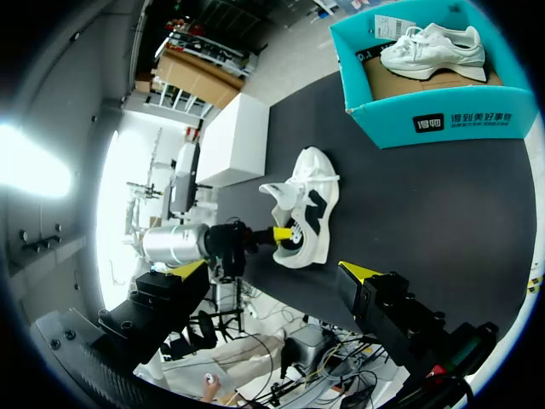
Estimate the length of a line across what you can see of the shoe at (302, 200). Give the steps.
True span ≈ 23.4 cm
Edge pixels: (295, 165), (315, 261)
Span in the image = √((315 - 295)² + (261 - 165)²) = 98 px
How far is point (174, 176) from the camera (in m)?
2.282
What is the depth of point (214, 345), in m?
1.738
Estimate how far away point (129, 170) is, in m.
3.303
